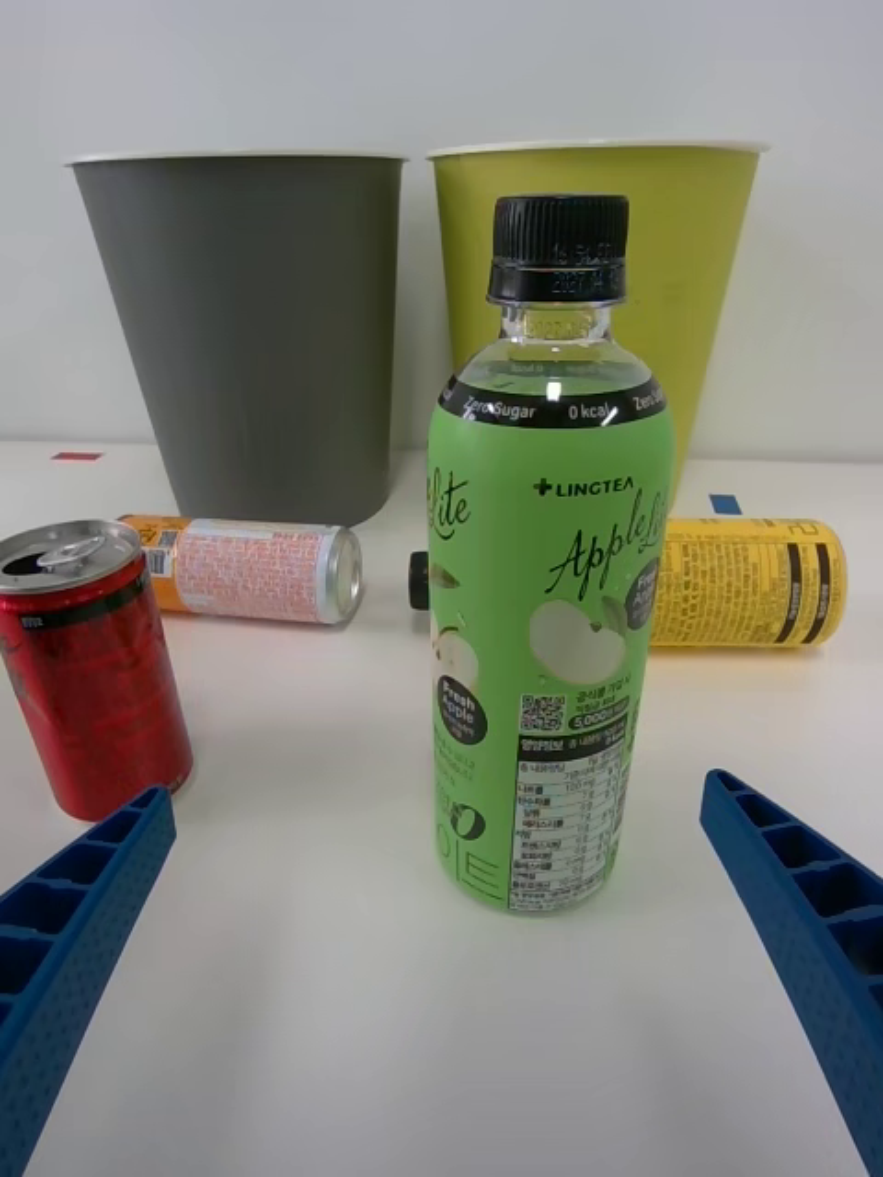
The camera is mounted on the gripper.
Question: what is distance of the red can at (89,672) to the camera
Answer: ~23.6 cm

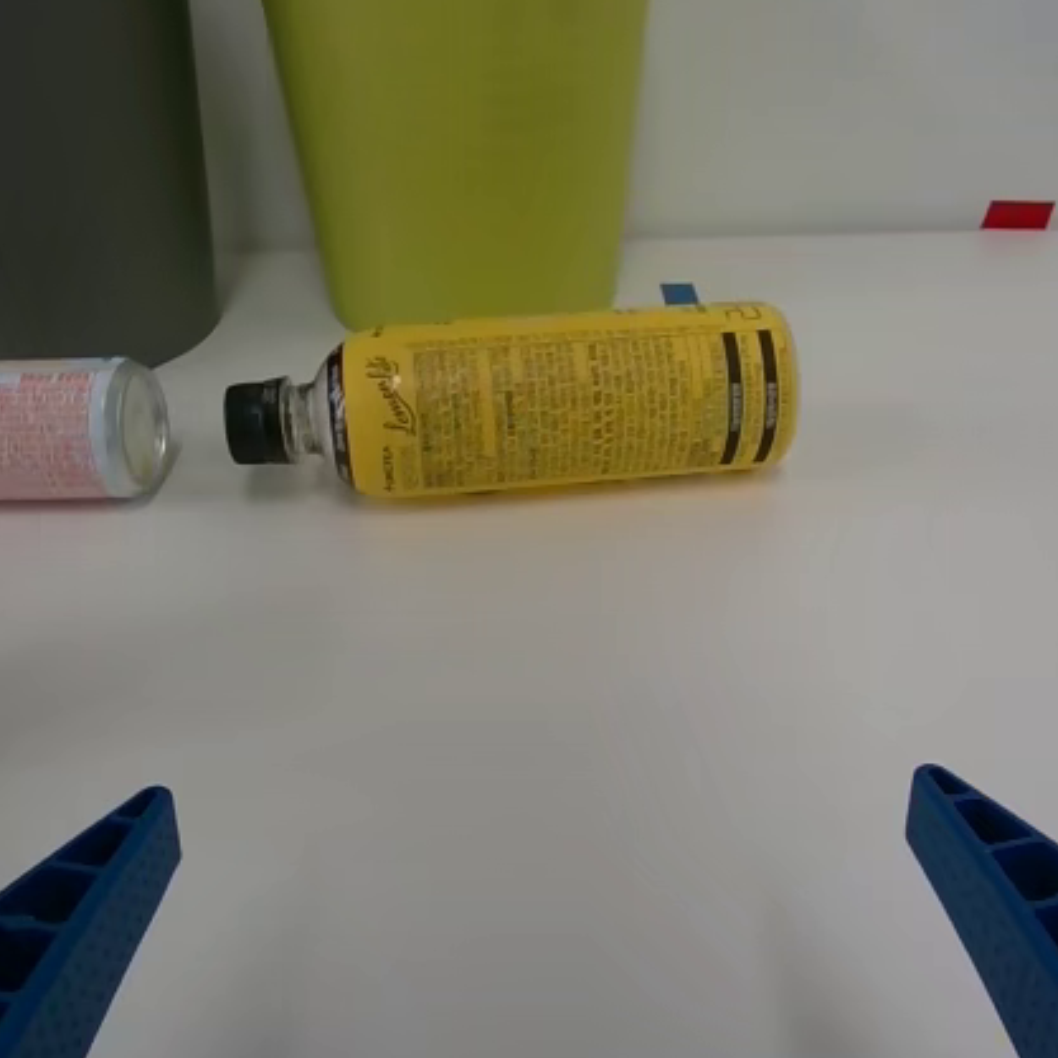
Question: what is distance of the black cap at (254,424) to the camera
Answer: ~35.6 cm

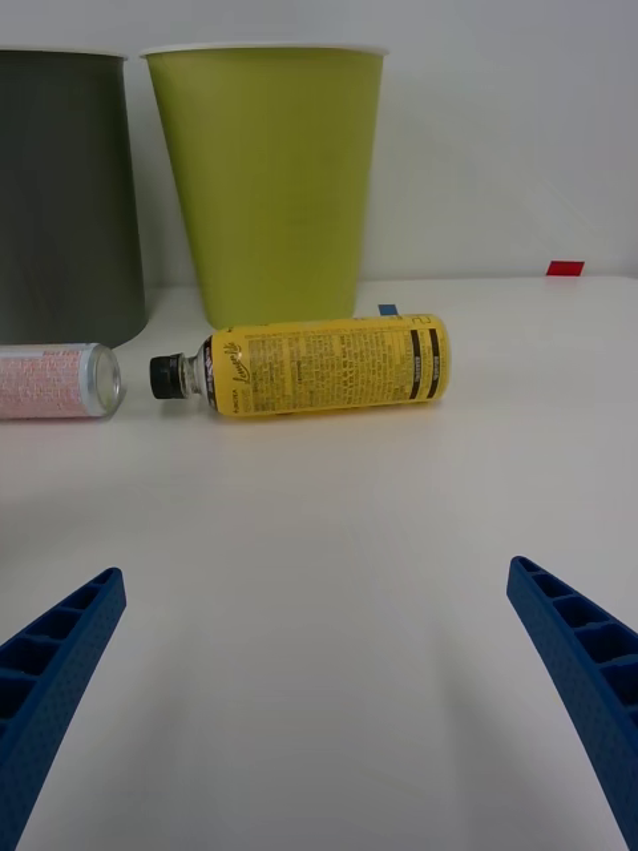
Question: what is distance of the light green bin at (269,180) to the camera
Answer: ~40.9 cm

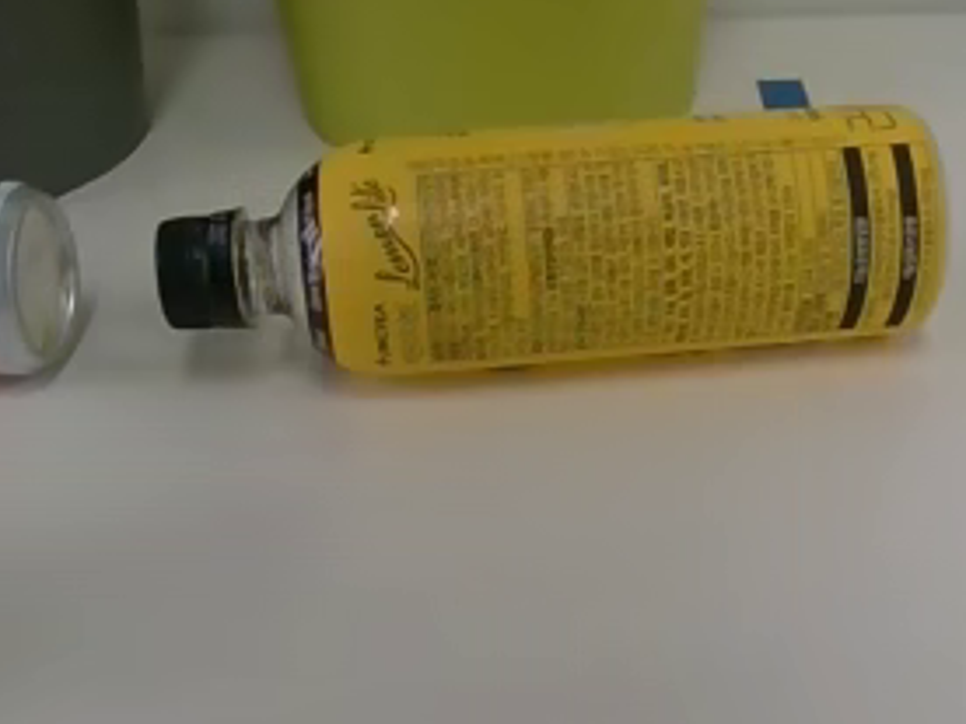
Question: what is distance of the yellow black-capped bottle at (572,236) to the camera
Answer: ~34.4 cm

